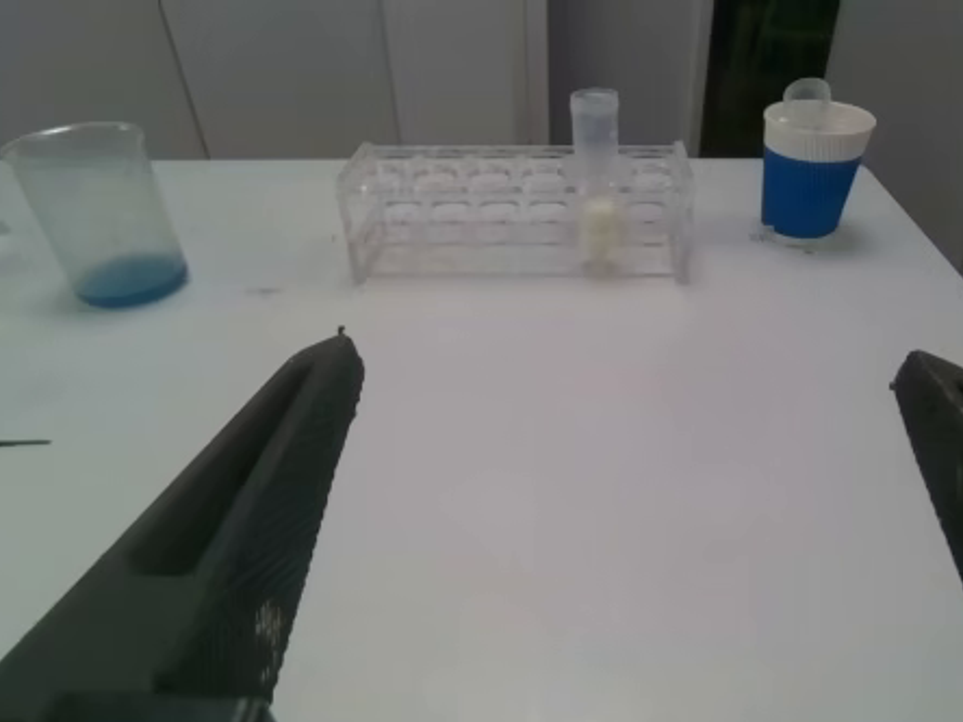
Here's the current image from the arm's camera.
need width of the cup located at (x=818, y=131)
6.8 centimetres, roughly.

